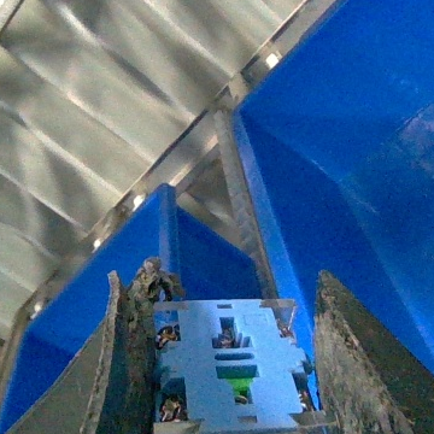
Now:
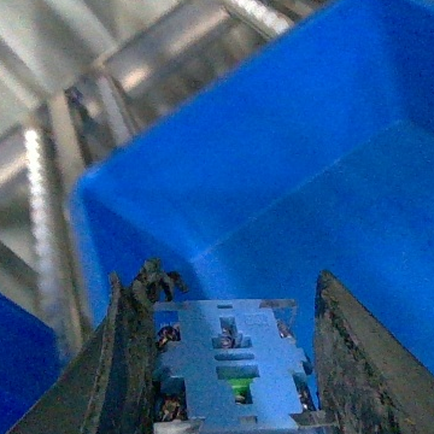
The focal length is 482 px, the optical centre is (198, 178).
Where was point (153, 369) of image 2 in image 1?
on the gripper
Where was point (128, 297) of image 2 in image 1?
on the gripper
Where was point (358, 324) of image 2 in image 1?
on the gripper
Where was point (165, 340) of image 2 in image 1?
on the gripper
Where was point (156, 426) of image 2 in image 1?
on the gripper
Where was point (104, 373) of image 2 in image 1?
on the gripper
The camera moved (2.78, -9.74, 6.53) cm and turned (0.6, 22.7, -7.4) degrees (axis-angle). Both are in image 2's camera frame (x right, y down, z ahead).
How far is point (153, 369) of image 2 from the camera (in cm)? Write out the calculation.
Match in image 1: it moves with the camera, so can't triangulate
Depth ≈ 8.2 cm
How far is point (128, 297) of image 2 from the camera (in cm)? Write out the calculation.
Match in image 1: it moves with the camera, so can't triangulate
Depth ≈ 8.5 cm
